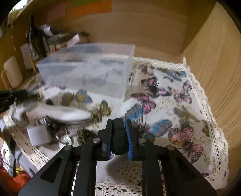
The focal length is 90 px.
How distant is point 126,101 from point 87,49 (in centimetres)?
24.4

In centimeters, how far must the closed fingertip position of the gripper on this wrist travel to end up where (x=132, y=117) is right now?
4.0

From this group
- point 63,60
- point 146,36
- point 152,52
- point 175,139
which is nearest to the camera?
point 175,139

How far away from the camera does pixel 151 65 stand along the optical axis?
0.991 feet

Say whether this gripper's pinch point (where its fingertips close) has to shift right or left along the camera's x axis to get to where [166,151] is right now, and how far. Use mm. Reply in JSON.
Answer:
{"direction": "right", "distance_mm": 40}

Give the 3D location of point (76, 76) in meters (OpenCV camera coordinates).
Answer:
(-0.086, -0.048, 0.174)

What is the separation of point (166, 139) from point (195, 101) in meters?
0.168

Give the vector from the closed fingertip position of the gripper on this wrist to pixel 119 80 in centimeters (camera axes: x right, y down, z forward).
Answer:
(0.1, -7.0, 2.7)

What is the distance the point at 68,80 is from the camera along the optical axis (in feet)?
0.620

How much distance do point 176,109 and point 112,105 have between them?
126mm

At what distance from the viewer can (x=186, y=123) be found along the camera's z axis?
0.130 m

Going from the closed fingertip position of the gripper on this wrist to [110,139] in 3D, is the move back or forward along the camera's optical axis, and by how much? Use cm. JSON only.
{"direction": "back", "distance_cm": 4.6}

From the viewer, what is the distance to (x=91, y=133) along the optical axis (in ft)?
0.438

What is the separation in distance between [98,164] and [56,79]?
0.212m

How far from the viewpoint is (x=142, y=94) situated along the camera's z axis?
198mm

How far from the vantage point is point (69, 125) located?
144mm

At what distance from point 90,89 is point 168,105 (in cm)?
16.9

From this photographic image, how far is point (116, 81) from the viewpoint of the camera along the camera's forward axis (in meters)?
0.159

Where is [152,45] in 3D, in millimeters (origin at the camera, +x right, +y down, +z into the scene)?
(143, -230, 323)

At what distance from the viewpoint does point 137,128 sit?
0.145 m

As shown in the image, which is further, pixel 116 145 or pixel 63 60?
pixel 63 60

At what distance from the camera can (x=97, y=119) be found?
0.510 ft

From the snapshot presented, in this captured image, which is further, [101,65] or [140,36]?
[140,36]

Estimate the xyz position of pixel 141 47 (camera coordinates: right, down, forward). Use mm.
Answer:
(97, -225, 344)

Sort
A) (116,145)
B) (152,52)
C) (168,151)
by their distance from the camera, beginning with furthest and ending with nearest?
1. (152,52)
2. (116,145)
3. (168,151)

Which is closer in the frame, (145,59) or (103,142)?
(103,142)
